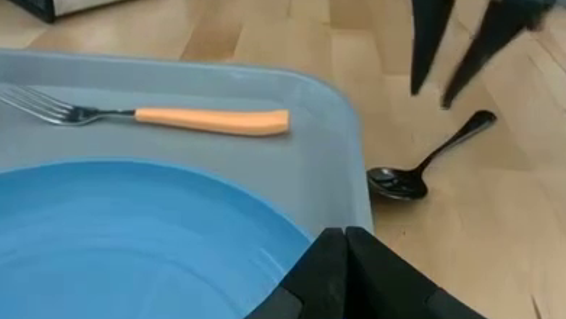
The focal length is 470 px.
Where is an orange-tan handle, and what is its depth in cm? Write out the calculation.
Location: (242, 123)
Edges: (136, 120), (288, 123)
Apparent span = √((288 - 136)² + (123 - 120)²) = 152 px
Physical span ≈ 11.1 cm
Distance = focal length × physical span / apparent span = 470 × 11.1 / 152 = 34.3 cm
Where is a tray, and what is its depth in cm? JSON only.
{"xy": [300, 168], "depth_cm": 31.5}
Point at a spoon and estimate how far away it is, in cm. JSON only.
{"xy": [397, 183], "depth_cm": 30.4}
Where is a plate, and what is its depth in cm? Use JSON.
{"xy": [116, 248], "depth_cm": 24.5}
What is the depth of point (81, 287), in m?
0.224
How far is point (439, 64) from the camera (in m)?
0.465
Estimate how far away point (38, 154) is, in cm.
30.5
